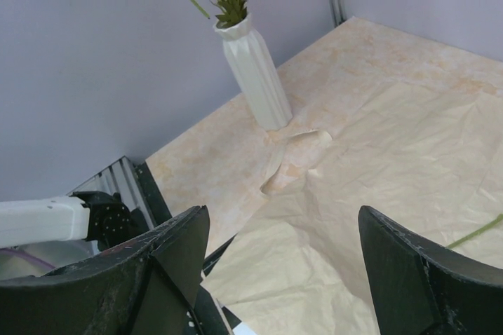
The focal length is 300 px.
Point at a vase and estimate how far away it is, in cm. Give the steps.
Position in the image: (244, 45)
Opposite edges: (237, 81), (274, 65)
Apparent size = √((274 − 237)² + (81 − 65)²) = 40 px
Physical size ≈ 7.6 cm
Depth = focal length × physical size / apparent size = 300 × 7.6 / 40 = 57.0 cm
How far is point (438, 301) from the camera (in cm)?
7.1
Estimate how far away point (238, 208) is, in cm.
57.3
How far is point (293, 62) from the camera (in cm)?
82.0
